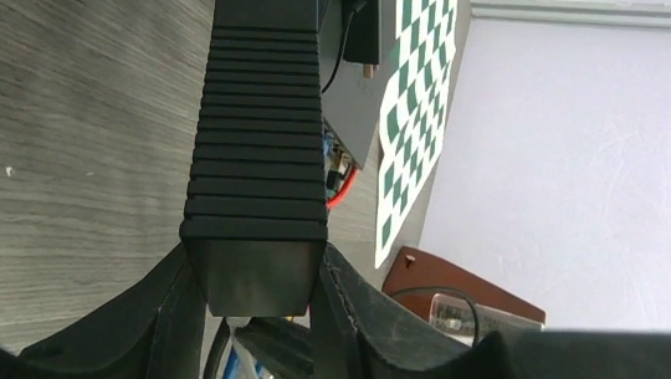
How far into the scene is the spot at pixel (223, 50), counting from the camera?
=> That's 4.7 inches.
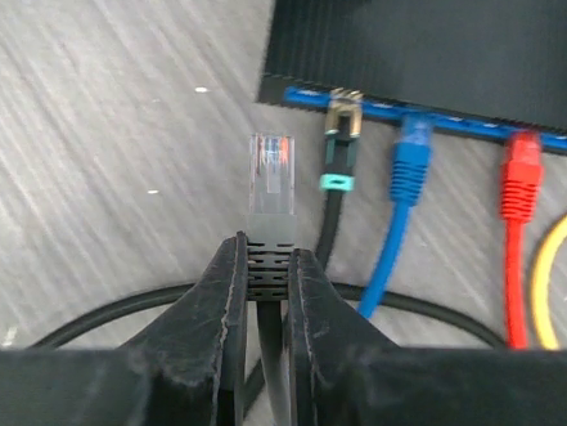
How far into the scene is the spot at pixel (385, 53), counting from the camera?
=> That's 8.0 inches.
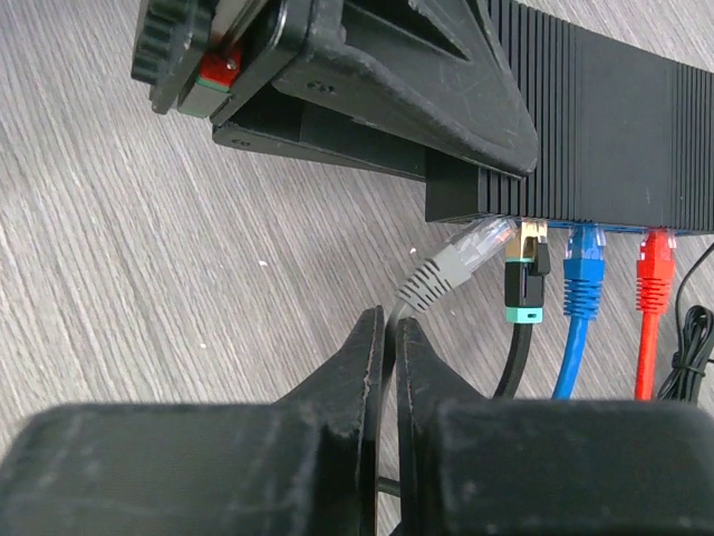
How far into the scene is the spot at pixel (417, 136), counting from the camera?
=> That's 4.6 inches.
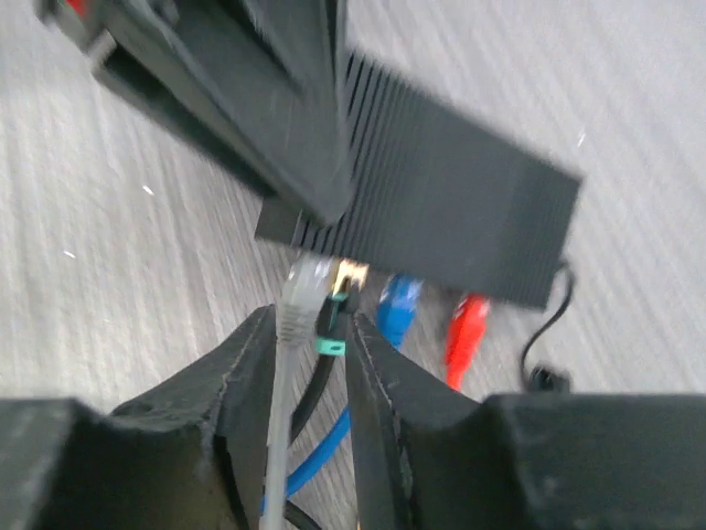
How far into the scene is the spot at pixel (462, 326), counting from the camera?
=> That's 8.6 inches.
